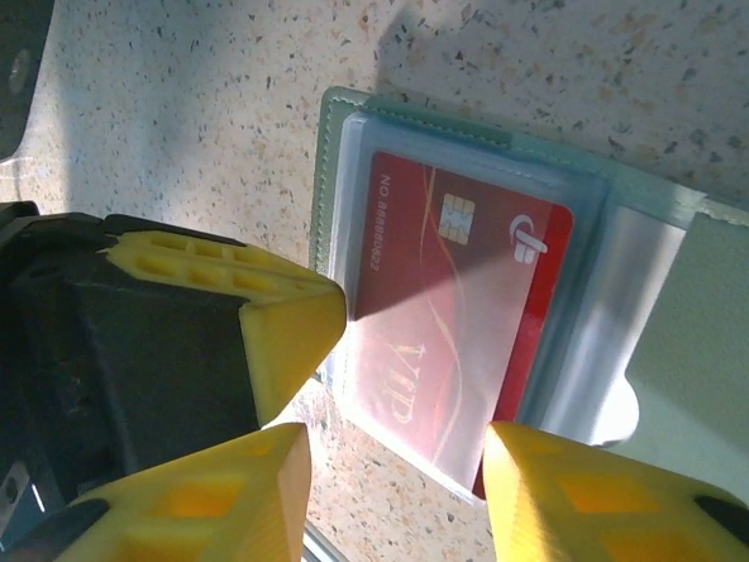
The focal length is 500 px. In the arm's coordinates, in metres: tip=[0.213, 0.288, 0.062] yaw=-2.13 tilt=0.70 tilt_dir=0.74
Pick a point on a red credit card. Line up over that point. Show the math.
Red credit card: at (464, 252)
Spot straight below the gripper: (496, 368)
Gap right in the image ≈ -0.009 m
Gap up in the image ≈ 0.028 m
Image right, in the arm's axes = (cos(yaw), sin(yaw)) = (cos(-2.13), sin(-2.13)) = (-0.531, -0.848)
Image up, in the arm's axes = (-sin(yaw), cos(yaw)) = (0.848, -0.531)
Move = gap right × image right + gap up × image up = -0.009 × (-0.531, -0.848) + 0.028 × (0.848, -0.531) = (0.029, -0.007) m
Target = tip + move = (0.213, 0.288) + (0.029, -0.007) = (0.242, 0.281) m
Distance to move = √(0.029² + (-0.007)²) = 0.030 m
Lined up before the move (within 0.02 m)? 0.030 ≥ 0.02, so no
